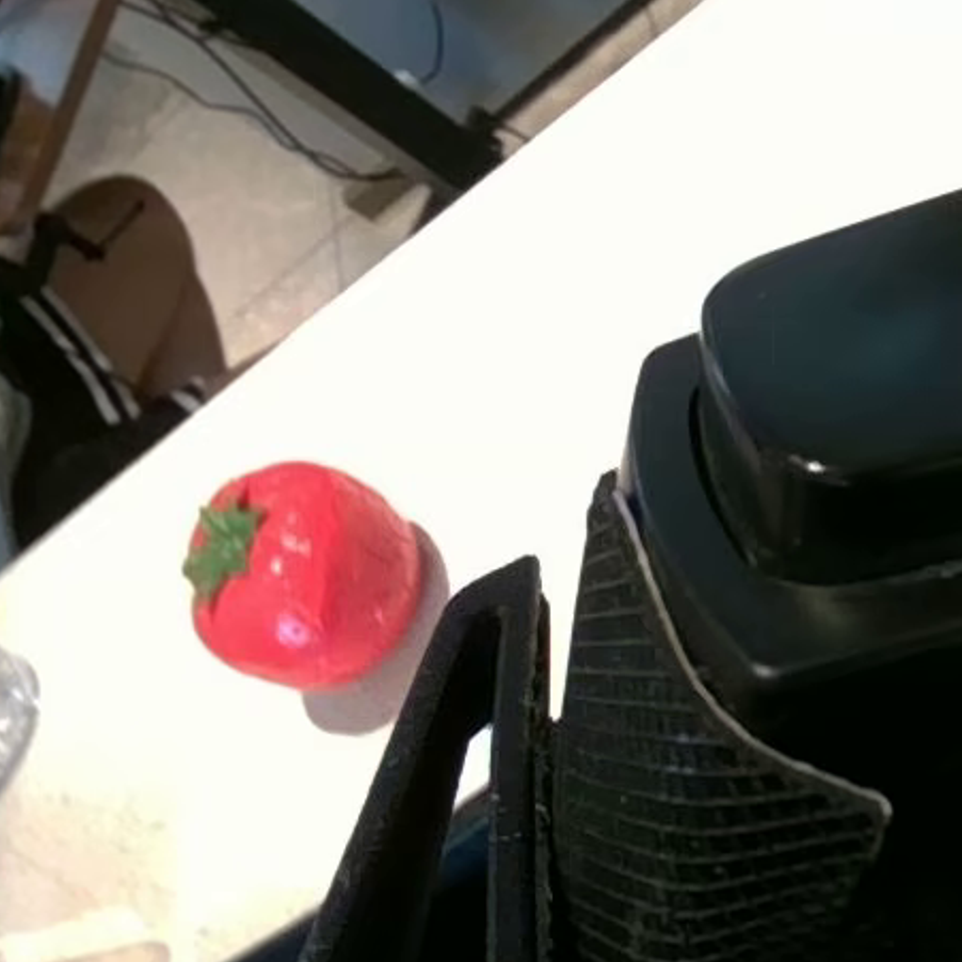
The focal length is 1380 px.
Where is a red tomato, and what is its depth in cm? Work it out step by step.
Position in the image: (301, 566)
Edges: (269, 678), (338, 472)
Apparent size = sqrt((338 - 269)^2 + (678 - 472)^2) = 217 px
Actual size: about 7.1 cm
Depth = focal length * actual size / apparent size = 1380 * 7.1 / 217 = 45.2 cm
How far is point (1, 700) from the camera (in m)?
0.63
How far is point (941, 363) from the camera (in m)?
0.08
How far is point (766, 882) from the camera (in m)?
0.09
